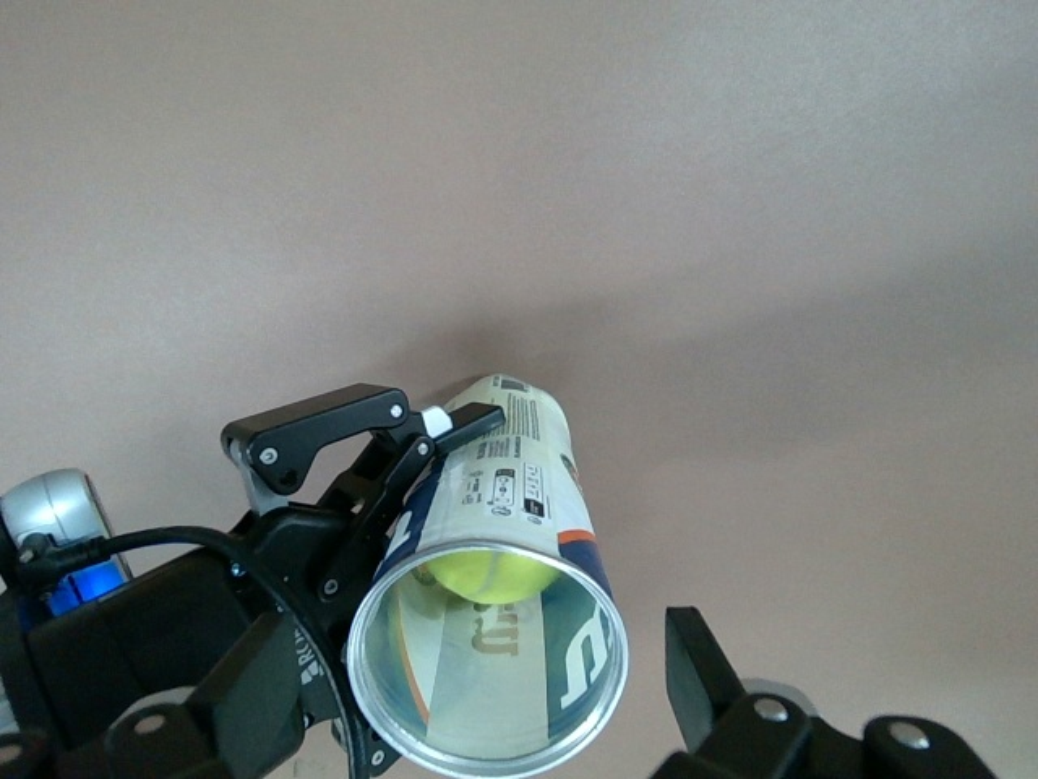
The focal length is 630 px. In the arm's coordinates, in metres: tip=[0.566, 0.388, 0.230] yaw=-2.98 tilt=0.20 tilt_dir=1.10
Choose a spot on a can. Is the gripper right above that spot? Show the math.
Can: pixel (519, 471)
Where the gripper would land: (534, 426)
Offset right in the picture ≈ 0.001 m
Offset up in the picture ≈ 0.007 m (measured in the arm's xy plane; from this camera angle, the point appears below the landing spot)
Picture right, in the arm's axes = (cos(yaw), sin(yaw)) = (cos(-2.98), sin(-2.98)) = (-0.987, -0.161)
Picture up, in the arm's axes = (-sin(yaw), cos(yaw)) = (0.161, -0.987)
Move = offset right · picture right + offset up · picture up = 0.001 · (-0.987, -0.161) + 0.007 · (0.161, -0.987) = (0.000, -0.007) m
Target = tip + move = (0.566, 0.388) + (0.000, -0.007) = (0.566, 0.381) m
Distance to move = √(0.000² + (-0.007)²) = 0.007 m
Lined up (within 0.02 m)? 0.007 < 0.02, so yes
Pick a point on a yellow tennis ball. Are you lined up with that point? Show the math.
Yellow tennis ball: pixel (487, 573)
Where the gripper would land: (534, 426)
Offset right in the picture ≈ -0.012 m
Offset up in the picture ≈ -0.036 m
Picture right, in the arm's axes = (cos(yaw), sin(yaw)) = (cos(-2.98), sin(-2.98)) = (-0.987, -0.161)
Picture up, in the arm's axes = (-sin(yaw), cos(yaw)) = (0.161, -0.987)
Move = offset right · picture right + offset up · picture up = -0.012 · (-0.987, -0.161) + (-0.036) · (0.161, -0.987) = (0.006, 0.037) m
Target = tip + move = (0.566, 0.388) + (0.006, 0.037) = (0.572, 0.425) m
Distance to move = √(0.006² + 0.037²) = 0.037 m
Lined up (within 0.02 m)? 0.037 ≥ 0.02, so no
